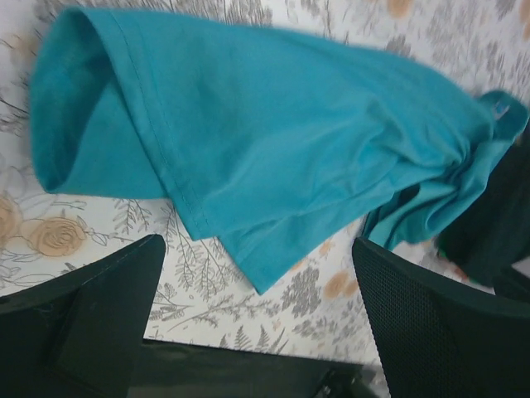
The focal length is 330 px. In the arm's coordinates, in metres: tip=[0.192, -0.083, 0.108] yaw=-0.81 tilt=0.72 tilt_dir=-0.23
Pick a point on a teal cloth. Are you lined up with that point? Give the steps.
Teal cloth: pixel (275, 134)
Going straight down, the gripper lands at: (188, 184)
Gap right in the image ≈ 0.060 m
Gap up in the image ≈ 0.023 m
Image right, in the arm's axes = (cos(yaw), sin(yaw)) = (cos(-0.81), sin(-0.81)) = (0.689, -0.724)
Image up, in the arm's axes = (-sin(yaw), cos(yaw)) = (0.724, 0.689)
Move = gap right × image right + gap up × image up = 0.060 × (0.689, -0.724) + 0.023 × (0.724, 0.689) = (0.058, -0.028) m
Goal = tip + move = (0.192, -0.083) + (0.058, -0.028) = (0.250, -0.111) m
Length of the move = √(0.058² + (-0.028)²) = 0.064 m
Lined up (within 0.02 m)? 0.064 ≥ 0.02, so no
